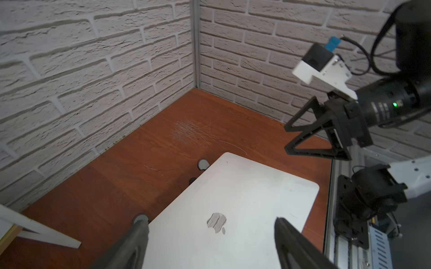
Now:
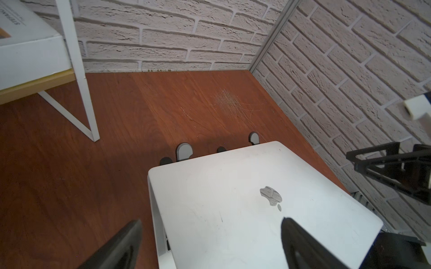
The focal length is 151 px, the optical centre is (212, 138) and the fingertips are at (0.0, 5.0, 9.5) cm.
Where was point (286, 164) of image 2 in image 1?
[233, 175]
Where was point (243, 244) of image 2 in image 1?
out of view
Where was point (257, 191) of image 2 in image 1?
[204, 224]
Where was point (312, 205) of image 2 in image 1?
[255, 209]
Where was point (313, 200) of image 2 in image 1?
[256, 202]
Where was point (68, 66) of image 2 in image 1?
[8, 227]
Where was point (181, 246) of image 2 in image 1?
out of view
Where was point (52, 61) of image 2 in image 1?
out of view
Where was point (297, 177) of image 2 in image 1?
[243, 185]
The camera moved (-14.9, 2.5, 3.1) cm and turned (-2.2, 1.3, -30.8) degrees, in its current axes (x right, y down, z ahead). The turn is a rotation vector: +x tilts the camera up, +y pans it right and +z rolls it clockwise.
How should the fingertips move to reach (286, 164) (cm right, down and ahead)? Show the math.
Same point in image 1: (233, 175)
Lens distortion: small
Without the rotation = (233, 175) rotated by (2.2, -1.3, 30.8) degrees = (209, 174)
Disparity in x = 209 - 286 = -77 px
Pixels from centre = 209 - 212 = -3 px
Depth = (focal length × move right - pixels from centre × move ahead) / disparity = (151 × (-14.9) - (-3) × 3.1) / (-77) = (-2249.9 - (-9.3)) / (-77) = -2240.6 / (-77) = 29.1 cm
Right of the camera ≈ 14.4 cm
Down from the camera ≈ 4.7 cm
From the fingertips = (right, down, depth) - fingertips = (14.4, 4.7, 29.1) - (0.0, 5.0, 9.5) = (14.4, -0.3, 19.6) cm
If I closed now, would that point be between the fingertips? no
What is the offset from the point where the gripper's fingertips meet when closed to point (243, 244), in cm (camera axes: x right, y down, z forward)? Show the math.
Same point in image 1: out of view, so can't triangulate
Depth ≈ 16.4 cm
Right of the camera ≈ 3.4 cm
Down from the camera ≈ 10.7 cm
From the fingertips = (right, down, depth) - fingertips = (3.4, 10.7, 16.4) - (0.0, 5.0, 9.5) = (3.4, 5.7, 6.9) cm
If I closed now, would that point be between the fingertips? no
